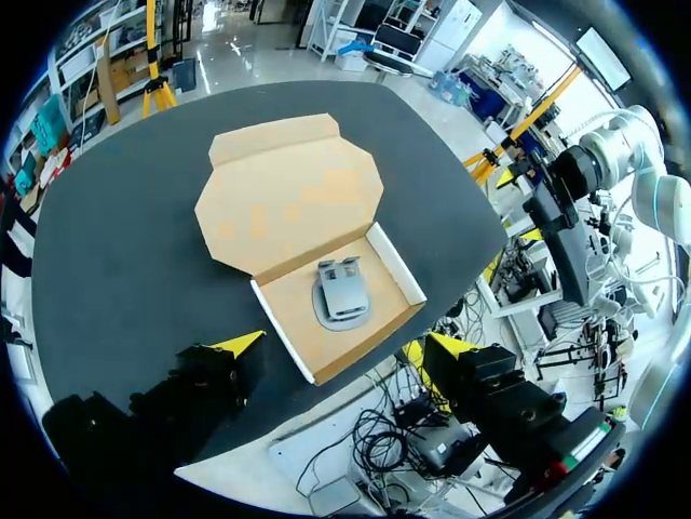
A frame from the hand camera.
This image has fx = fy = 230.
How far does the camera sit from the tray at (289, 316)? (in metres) 0.282
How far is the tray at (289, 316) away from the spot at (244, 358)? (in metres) 0.211
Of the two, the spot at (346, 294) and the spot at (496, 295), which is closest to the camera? spot at (346, 294)
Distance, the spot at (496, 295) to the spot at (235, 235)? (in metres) 1.730
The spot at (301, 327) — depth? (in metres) 0.282
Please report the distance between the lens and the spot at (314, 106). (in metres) 0.476
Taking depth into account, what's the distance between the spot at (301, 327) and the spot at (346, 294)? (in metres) 0.073
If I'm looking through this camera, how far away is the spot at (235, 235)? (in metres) 0.239
